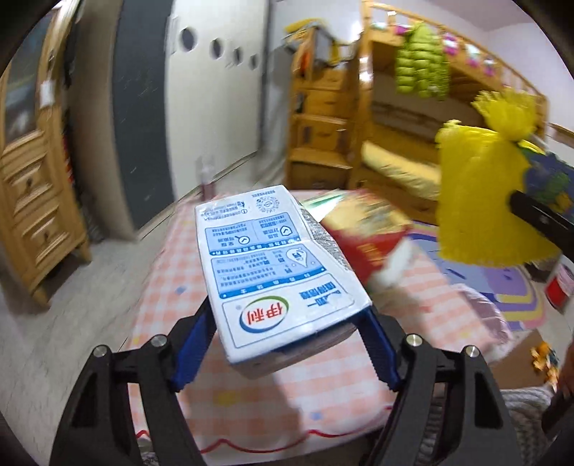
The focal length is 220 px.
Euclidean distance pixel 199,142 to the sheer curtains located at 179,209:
Not in view.
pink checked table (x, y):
172,287
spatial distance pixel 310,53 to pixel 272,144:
4 feet.
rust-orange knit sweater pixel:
No rust-orange knit sweater visible.
